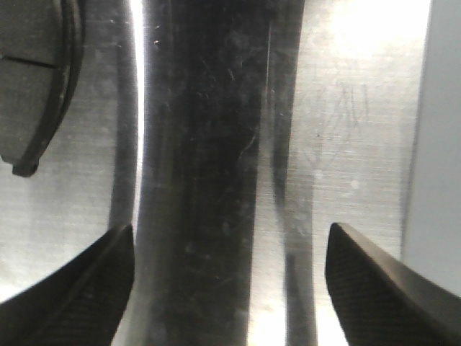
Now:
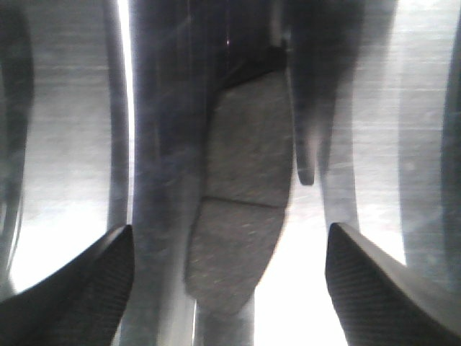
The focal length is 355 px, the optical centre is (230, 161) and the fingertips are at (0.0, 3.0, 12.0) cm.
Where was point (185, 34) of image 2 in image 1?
out of view
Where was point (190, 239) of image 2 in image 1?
out of view
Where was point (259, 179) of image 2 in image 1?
[31, 40]
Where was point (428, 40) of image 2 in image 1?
out of view
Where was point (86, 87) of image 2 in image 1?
out of view
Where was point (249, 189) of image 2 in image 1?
[25, 48]
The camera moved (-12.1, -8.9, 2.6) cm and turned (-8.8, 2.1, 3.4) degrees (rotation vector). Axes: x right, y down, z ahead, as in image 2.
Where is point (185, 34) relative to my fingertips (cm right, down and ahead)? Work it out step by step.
Match in image 1: out of view, so can't triangulate
Estimated depth ≈ 13.5 cm
Right of the camera = (x - centre x) · depth / focal length = (185 - 230) · 13.5 / 355 = -1.7 cm
Down from the camera = (y - centre y) · depth / focal length = (34 - 161) · 13.5 / 355 = -4.8 cm
Offset = (right, down, depth) - fingertips = (-1.7, -4.8, 13.5) - (0.0, 3.0, 12.0) = (-1.7, -7.8, 1.5) cm
Would closing now pinch that exact spot? no
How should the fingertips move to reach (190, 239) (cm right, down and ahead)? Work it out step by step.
Match in image 1: out of view, so can't triangulate
Estimated depth ≈ 15.5 cm
Right of the camera = (x - centre x) · depth / focal length = (190 - 230) · 15.5 / 355 = -1.7 cm
Down from the camera = (y - centre y) · depth / focal length = (239 - 161) · 15.5 / 355 = 3.4 cm
Offset = (right, down, depth) - fingertips = (-1.7, 3.4, 15.5) - (0.0, 3.0, 12.0) = (-1.7, 0.4, 3.5) cm
Would closing now pinch that exact spot? no
